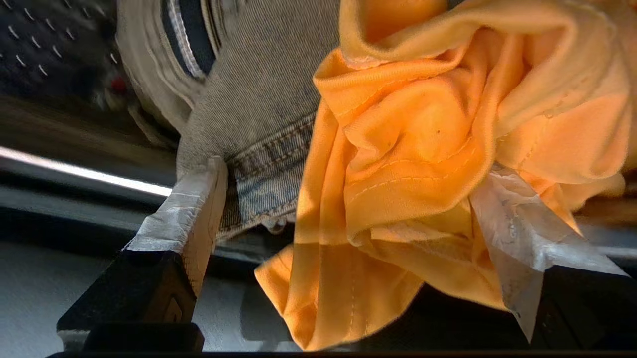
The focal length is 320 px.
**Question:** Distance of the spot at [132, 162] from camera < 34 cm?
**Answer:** yes

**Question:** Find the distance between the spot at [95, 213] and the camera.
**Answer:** 14.1 cm

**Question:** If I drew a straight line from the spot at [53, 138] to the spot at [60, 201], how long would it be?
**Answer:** 2.8 cm

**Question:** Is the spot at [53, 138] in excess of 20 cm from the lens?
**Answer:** no

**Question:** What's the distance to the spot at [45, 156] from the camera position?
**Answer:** 13.7 cm

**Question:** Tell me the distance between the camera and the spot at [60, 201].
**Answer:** 14.0 cm

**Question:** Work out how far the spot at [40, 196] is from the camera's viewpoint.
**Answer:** 13.9 cm

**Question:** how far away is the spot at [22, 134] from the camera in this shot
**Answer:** 13.8 cm

